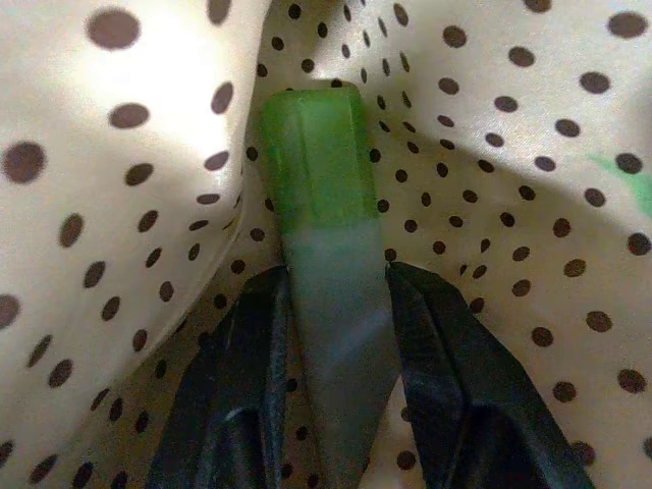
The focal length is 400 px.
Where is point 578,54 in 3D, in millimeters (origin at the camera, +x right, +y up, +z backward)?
(42, 31, -65)

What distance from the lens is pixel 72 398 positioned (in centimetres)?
6.8

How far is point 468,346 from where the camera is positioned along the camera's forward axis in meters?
0.067

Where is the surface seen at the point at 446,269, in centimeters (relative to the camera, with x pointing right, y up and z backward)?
(3.4, -0.7, -10.9)

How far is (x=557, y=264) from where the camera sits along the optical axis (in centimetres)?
8.6

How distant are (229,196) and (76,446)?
5.5cm

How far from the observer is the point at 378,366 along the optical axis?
9.8cm

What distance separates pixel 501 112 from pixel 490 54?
0.039 feet

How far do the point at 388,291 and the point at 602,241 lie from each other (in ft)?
0.150

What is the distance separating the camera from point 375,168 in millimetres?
110

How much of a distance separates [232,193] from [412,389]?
5.4 cm

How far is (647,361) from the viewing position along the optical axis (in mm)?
71

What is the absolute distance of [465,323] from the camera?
71 millimetres

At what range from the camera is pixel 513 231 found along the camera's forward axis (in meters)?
0.095

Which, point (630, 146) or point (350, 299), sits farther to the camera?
point (350, 299)

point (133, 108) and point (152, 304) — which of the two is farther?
point (152, 304)

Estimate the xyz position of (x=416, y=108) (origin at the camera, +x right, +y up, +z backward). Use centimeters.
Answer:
(2.2, 3.1, -9.3)

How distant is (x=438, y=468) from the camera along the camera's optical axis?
67mm

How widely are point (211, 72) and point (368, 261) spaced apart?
5.5 cm

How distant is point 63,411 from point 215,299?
1.63 inches
